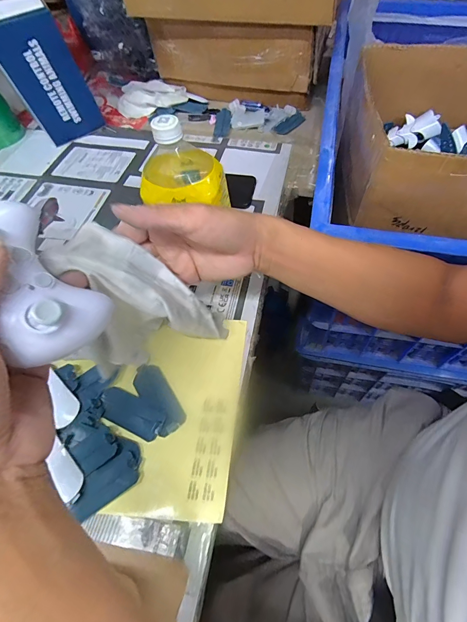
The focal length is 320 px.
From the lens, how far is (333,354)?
2.365 feet

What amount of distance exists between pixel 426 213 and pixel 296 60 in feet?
1.43

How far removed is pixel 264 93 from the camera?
64.4cm

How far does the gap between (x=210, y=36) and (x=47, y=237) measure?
19.11 inches

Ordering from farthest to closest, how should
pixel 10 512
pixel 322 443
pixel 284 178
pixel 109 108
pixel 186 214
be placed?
pixel 109 108 → pixel 284 178 → pixel 322 443 → pixel 186 214 → pixel 10 512

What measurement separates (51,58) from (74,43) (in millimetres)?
330

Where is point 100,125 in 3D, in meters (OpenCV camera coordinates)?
(-0.269, -0.390, 0.660)

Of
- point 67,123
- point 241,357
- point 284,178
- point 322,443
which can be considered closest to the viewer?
point 241,357

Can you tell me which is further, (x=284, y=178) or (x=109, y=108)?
(x=109, y=108)

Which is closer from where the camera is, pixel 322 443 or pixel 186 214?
pixel 186 214

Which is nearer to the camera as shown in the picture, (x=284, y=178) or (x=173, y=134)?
(x=173, y=134)

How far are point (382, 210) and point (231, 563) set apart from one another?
1.818 feet

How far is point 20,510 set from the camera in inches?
7.58

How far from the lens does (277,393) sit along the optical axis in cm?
108.8

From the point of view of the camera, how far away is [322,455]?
0.49 meters

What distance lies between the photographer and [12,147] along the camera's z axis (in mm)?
672

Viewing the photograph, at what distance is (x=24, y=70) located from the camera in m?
0.54

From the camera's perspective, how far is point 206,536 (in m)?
0.34

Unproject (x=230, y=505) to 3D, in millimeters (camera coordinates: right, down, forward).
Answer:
(4, 270, 505)

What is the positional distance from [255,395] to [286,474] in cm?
57.7

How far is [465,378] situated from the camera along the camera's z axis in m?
0.66

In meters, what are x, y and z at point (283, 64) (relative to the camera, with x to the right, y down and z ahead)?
(0.103, -0.498, 0.575)

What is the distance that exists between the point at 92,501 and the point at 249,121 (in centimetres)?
66.7
